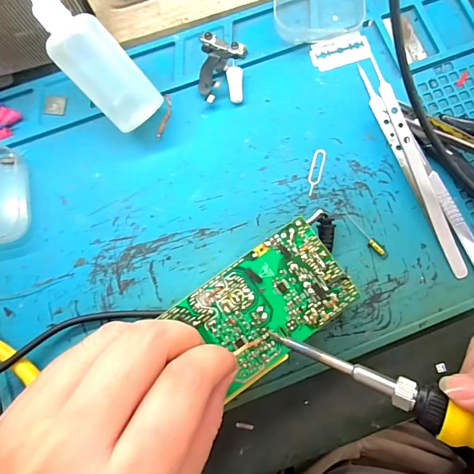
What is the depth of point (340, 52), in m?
0.266
